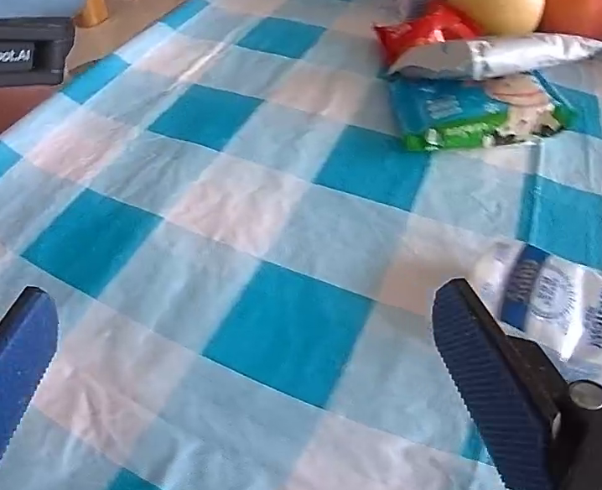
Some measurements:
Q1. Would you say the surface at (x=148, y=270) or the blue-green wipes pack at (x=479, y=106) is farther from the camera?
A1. blue-green wipes pack at (x=479, y=106)

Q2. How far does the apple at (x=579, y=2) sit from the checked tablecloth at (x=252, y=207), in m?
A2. 0.315

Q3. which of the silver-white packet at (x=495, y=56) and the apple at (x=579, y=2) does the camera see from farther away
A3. apple

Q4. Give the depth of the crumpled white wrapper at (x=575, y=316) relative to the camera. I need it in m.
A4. 0.195

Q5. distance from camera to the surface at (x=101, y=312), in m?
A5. 0.220

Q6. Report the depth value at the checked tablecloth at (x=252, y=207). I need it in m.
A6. 0.263

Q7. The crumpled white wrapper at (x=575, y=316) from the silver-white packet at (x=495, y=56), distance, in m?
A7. 0.152

